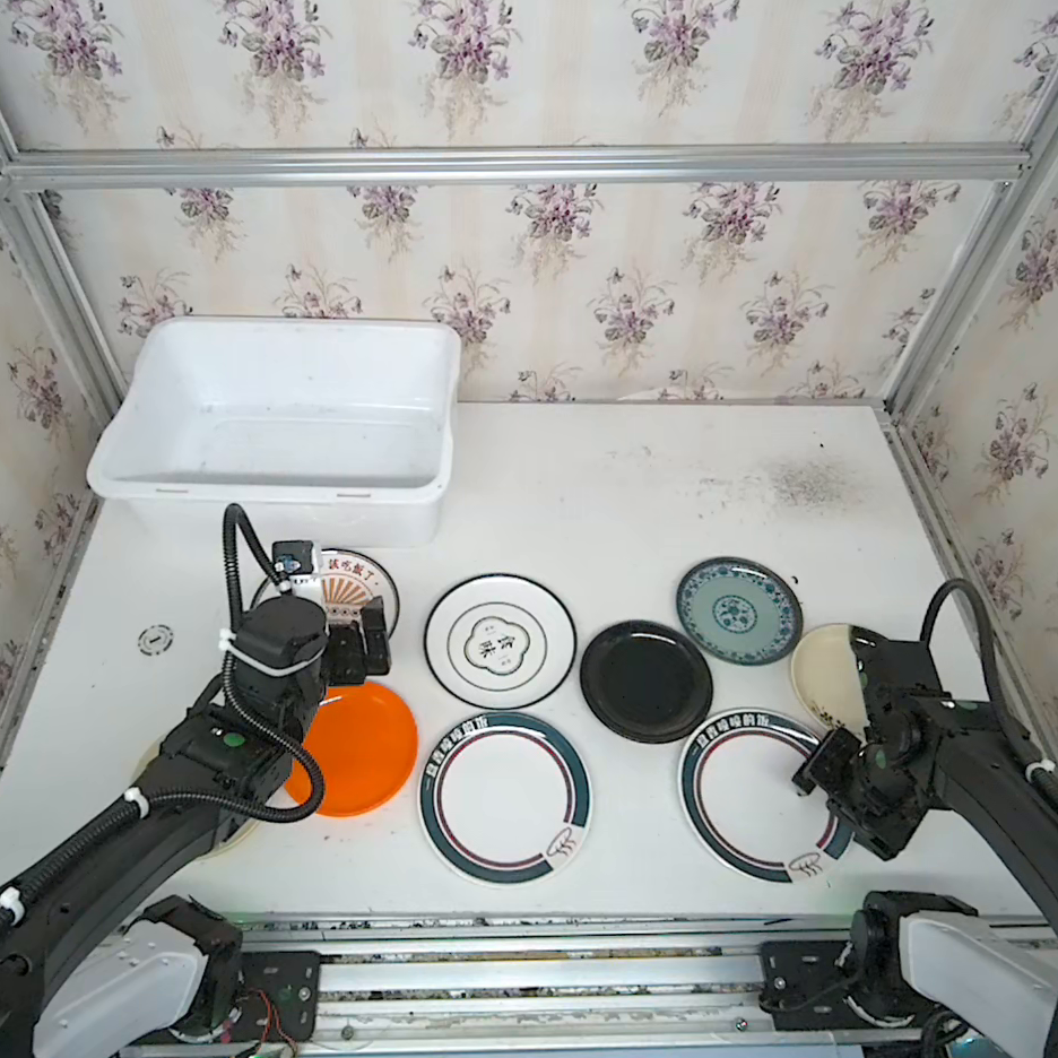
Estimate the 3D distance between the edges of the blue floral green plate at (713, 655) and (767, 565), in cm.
14.1
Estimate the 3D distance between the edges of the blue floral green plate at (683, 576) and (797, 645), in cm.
15.3
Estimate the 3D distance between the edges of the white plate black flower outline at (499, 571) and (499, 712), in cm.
17.6
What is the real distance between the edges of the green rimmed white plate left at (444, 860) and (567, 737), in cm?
17.6
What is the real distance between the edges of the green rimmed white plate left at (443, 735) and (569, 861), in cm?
17.8
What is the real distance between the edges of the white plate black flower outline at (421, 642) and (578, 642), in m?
0.18
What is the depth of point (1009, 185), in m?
1.00
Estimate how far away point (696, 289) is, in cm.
116.2
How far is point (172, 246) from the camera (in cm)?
111.0
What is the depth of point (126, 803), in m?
0.53
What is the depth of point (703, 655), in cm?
95.9
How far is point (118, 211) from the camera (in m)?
1.08
